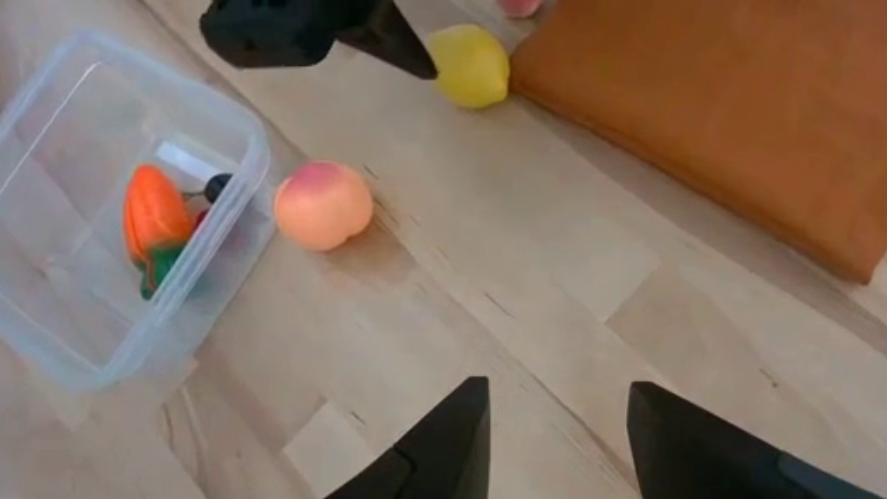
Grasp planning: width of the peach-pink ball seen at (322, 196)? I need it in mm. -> approximately 52 millimetres
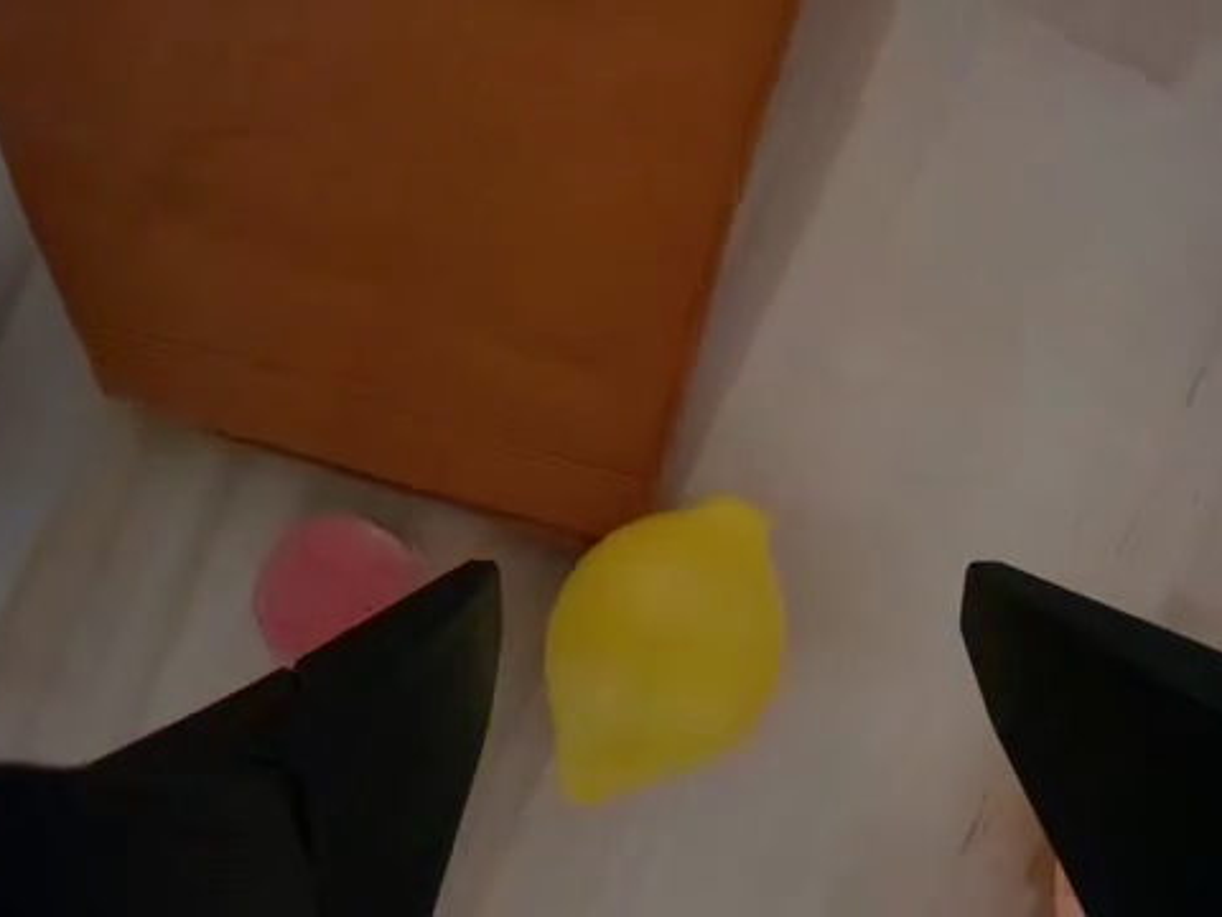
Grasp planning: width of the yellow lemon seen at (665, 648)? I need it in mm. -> approximately 43 millimetres
